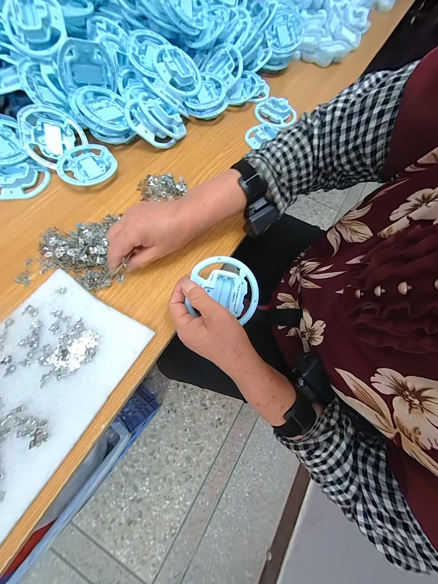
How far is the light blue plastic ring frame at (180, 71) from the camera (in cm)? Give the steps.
Opposite edges: (160, 47), (194, 96)
True size ≈ 12.8 cm
Size in the image = sqrt((194 - 160)^2 + (96 - 47)^2) = 60 px
Focal length ≈ 190 px
Distance from the camera = focal length * true size / size in the image = 190 * 12.8 / 60 = 40.5 cm
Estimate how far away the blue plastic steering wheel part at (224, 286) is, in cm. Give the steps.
Opposite edges: (197, 263), (254, 314)
True size ≈ 10.3 cm
Size in the image = sqrt((254 - 197)^2 + (314 - 263)^2) = 76 px
Distance from the camera = focal length * true size / size in the image = 190 * 10.3 / 76 = 25.8 cm
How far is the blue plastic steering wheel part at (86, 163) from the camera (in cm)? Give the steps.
Opposite edges: (56, 165), (117, 165)
True size ≈ 11.8 cm
Size in the image = 117 - 56 = 61 px
Distance from the camera = focal length * true size / size in the image = 190 * 11.8 / 61 = 36.8 cm
